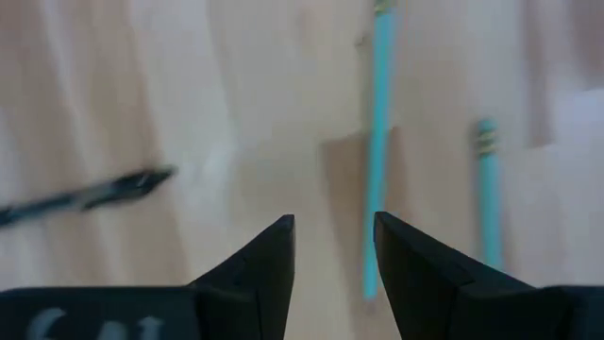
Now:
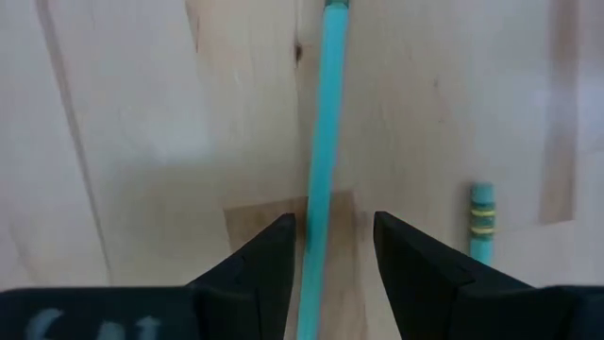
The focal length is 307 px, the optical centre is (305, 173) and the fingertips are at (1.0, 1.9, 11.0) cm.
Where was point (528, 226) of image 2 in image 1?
[522, 148]
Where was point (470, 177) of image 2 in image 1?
[476, 114]
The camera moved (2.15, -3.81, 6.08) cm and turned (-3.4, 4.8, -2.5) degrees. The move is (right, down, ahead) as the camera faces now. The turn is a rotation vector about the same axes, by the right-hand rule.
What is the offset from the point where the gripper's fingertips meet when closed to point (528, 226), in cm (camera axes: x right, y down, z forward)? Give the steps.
In image 1: (522, 148)
Lens distortion: small
With the camera's turn undone = (522, 148) rotated by (3.4, -4.8, 2.5) degrees = (488, 140)
Disparity in y = 140 - 226 = -86 px
Pixels from centre = 140 - 173 = -33 px
Depth = (focal length · move down - pixels from centre · move ahead) / disparity = (307 · (-3.81) - (-33) · 6.08) / (-86) = (-1169.67 - (-200.64)) / (-86) = -969.03 / (-86) = 11.3 cm
Right of the camera ≈ 8.4 cm
Down from the camera ≈ 2.0 cm
From the fingertips = (right, down, depth) - fingertips = (8.4, 2.0, 11.3) - (1.0, 1.9, 11.0) = (7.4, 0.1, 0.3) cm
Between the fingers? no
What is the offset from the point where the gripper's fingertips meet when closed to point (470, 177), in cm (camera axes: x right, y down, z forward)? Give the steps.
In image 1: (476, 114)
Lens distortion: small
With the camera's turn undone = (476, 114) rotated by (3.4, -4.8, 2.5) degrees = (448, 105)
Disparity in y = 105 - 177 = -72 px
Pixels from centre = 105 - 173 = -68 px
Depth = (focal length · move down - pixels from centre · move ahead) / disparity = (307 · (-3.81) - (-68) · 6.08) / (-72) = (-1169.67 - (-413.44)) / (-72) = -756.23 / (-72) = 10.5 cm
Right of the camera = (x - centre x) · depth / focal length = (470 - 305) · 10.5 / 307 = 5.6 cm
Down from the camera = (y - centre y) · depth / focal length = (177 - 173) · 10.5 / 307 = 0.1 cm
From the fingertips = (right, down, depth) - fingertips = (5.6, 0.1, 10.5) - (1.0, 1.9, 11.0) = (4.6, -1.8, -0.5) cm
Between the fingers? maybe
